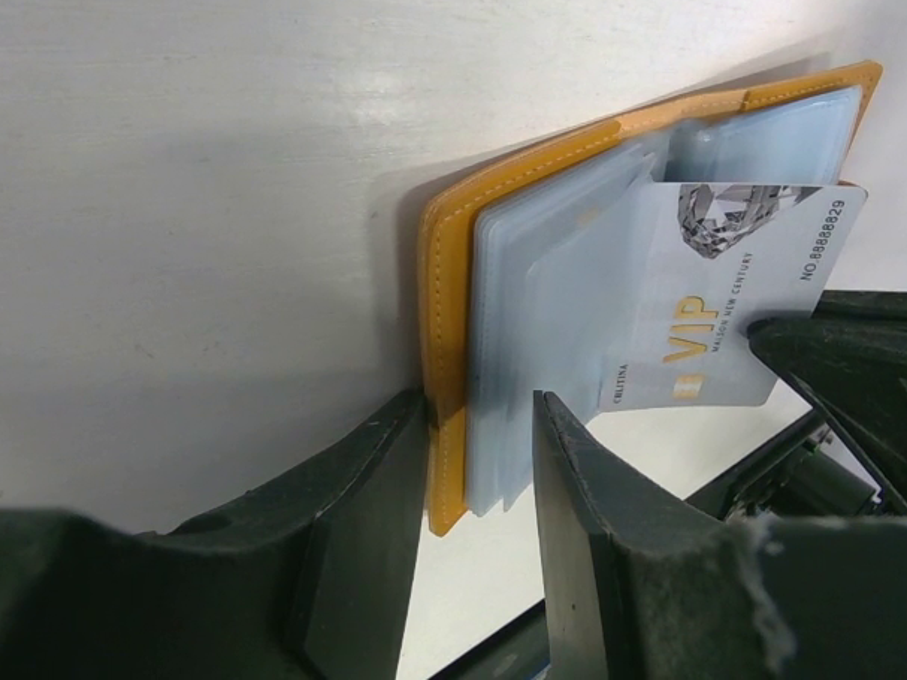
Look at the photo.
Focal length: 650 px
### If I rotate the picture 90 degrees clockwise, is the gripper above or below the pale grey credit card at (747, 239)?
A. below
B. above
B.

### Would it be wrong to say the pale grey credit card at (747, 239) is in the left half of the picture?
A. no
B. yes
B.

